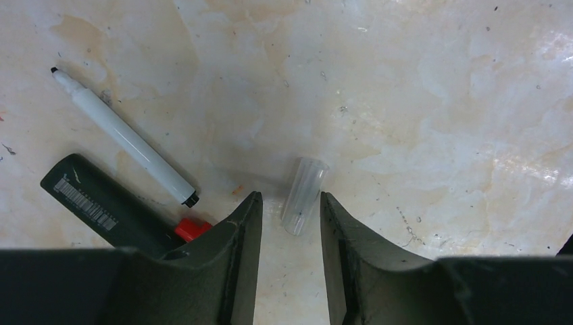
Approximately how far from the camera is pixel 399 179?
15.4 centimetres

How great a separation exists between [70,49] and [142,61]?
0.031m

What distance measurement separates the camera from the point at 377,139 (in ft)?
0.477

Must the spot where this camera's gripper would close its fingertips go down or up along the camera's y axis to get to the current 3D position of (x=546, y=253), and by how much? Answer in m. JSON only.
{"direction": "down", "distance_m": 0.036}

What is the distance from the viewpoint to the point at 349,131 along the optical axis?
0.470 feet

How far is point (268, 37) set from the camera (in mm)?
127

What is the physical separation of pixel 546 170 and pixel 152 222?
20.9 cm

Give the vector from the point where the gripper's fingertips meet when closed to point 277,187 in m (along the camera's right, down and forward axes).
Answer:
(-0.007, -0.006, 0.004)

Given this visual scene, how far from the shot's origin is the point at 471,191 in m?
0.158

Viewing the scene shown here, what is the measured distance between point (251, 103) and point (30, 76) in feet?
0.326

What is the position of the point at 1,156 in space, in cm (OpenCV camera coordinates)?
(-14.3, -0.3, 14.3)

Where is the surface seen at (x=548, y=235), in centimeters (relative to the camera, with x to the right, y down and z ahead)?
(15.1, 4.3, 17.0)

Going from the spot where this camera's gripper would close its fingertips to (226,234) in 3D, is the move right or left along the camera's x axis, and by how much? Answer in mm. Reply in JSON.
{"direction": "left", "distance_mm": 20}

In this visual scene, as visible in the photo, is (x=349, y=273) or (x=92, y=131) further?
(x=92, y=131)

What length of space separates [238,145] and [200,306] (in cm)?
9.7

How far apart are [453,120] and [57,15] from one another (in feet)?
0.603

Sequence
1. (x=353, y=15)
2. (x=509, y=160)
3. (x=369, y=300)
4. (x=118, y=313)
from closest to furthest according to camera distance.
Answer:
(x=118, y=313)
(x=369, y=300)
(x=353, y=15)
(x=509, y=160)

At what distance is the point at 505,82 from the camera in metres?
0.137

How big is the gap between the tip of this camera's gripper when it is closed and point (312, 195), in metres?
0.013

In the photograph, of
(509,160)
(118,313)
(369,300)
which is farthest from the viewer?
(509,160)

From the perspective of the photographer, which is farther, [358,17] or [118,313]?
[358,17]

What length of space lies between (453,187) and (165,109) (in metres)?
0.152

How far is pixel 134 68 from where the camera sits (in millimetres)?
130

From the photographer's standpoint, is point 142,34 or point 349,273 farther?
point 142,34

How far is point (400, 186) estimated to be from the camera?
0.509 feet

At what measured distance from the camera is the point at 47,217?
0.156 m

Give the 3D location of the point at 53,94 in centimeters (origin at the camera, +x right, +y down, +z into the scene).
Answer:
(-11.0, -3.1, 13.3)
